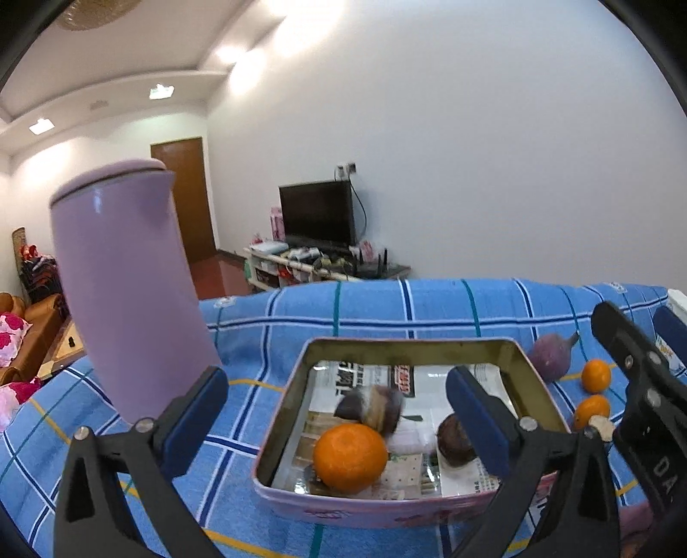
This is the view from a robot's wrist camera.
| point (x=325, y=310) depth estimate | 290 mm |
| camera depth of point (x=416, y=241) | 1482 mm |
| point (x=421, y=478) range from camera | 142 mm |
